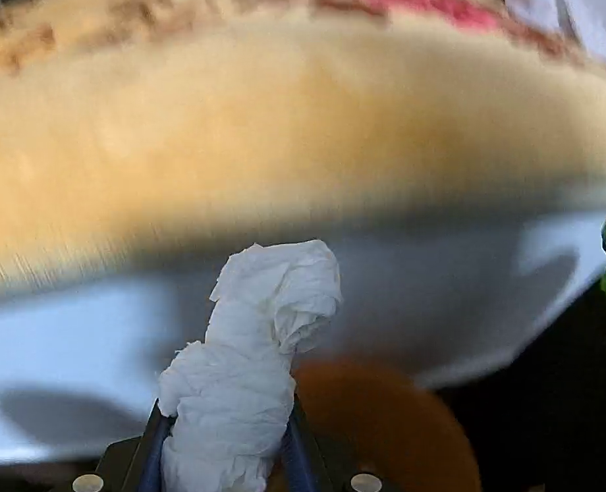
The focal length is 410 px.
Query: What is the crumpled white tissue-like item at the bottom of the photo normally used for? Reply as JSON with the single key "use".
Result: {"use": "wiping or cleaning things"}
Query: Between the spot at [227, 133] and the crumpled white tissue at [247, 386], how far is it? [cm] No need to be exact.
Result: about 11 centimetres
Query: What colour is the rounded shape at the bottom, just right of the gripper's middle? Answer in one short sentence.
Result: The rounded shape is orange-brown.
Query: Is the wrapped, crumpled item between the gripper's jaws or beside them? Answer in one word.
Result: Between
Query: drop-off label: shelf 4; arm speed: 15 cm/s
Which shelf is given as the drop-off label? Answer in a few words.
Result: Shelf 4
